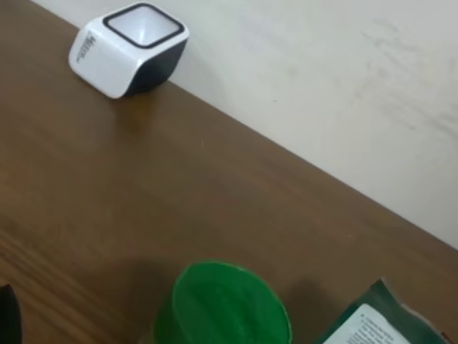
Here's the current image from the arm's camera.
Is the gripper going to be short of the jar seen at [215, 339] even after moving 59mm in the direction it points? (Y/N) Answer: Y
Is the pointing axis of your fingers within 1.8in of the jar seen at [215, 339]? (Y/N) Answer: N
